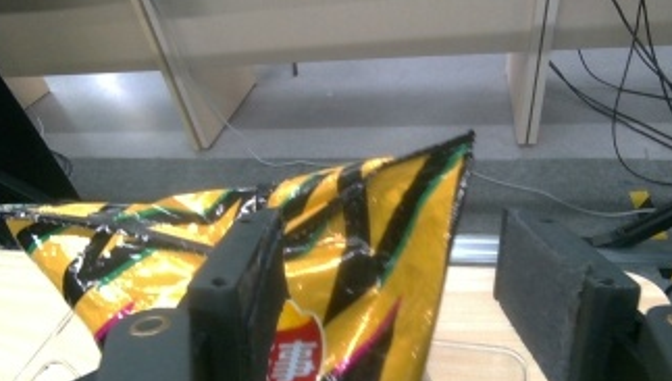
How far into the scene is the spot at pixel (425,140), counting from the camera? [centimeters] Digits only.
162.4
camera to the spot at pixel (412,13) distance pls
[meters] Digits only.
1.310
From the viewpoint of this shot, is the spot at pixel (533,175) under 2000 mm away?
Yes
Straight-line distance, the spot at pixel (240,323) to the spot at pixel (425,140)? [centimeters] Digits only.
160.3
